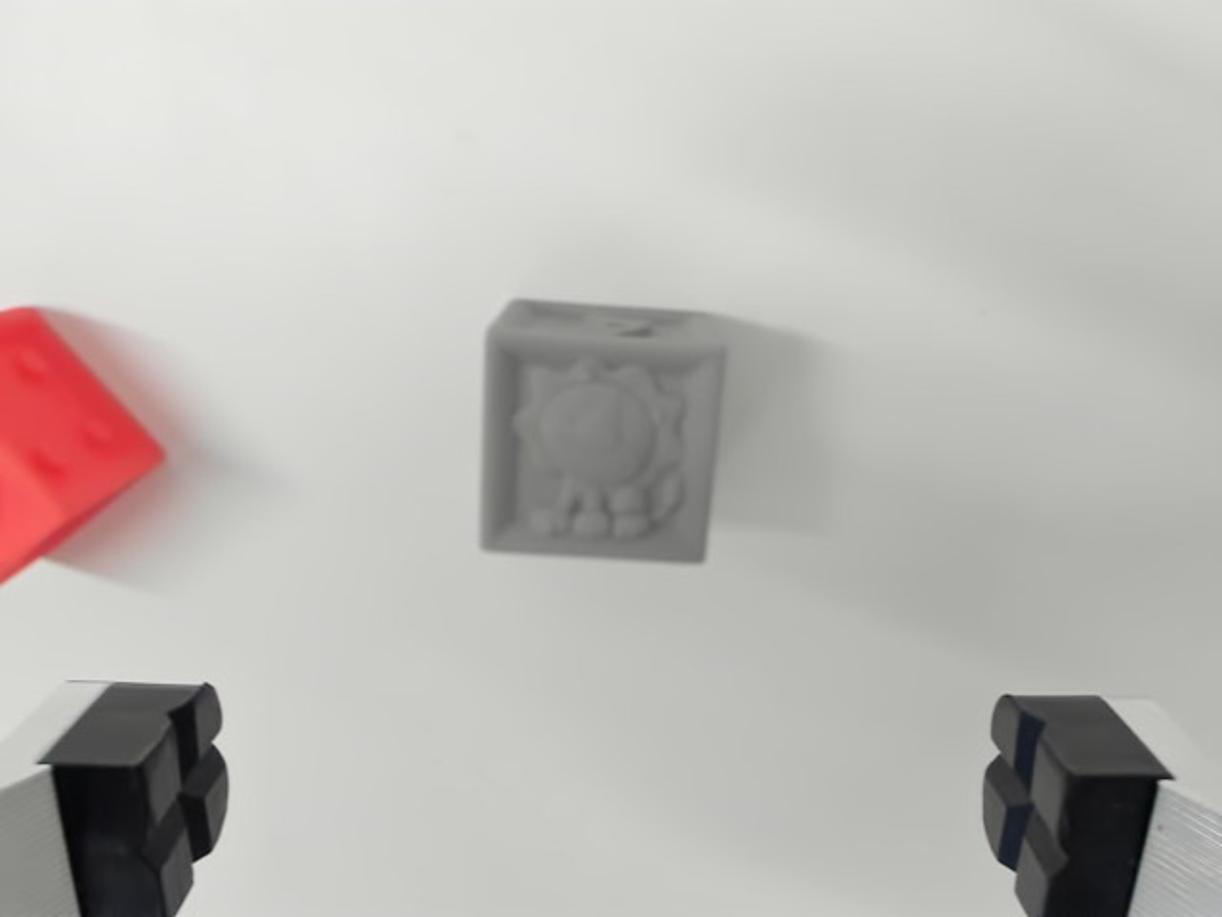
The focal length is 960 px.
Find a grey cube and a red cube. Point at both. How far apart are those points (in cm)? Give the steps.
Grey cube: pixel (604, 392), depth ~ 22.1 cm
Red cube: pixel (73, 449), depth ~ 24.3 cm
Offset across the image ~ 13.4 cm
Depth offset = 24.3 - 22.1 = 2.2 cm
Distance = sqrt(offset across the image**2 + depth offset**2) = sqrt(13.4**2 + 2.2**2) = 13.6 cm
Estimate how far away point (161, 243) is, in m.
0.260
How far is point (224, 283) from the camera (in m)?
0.263
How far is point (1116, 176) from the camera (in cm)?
25.6
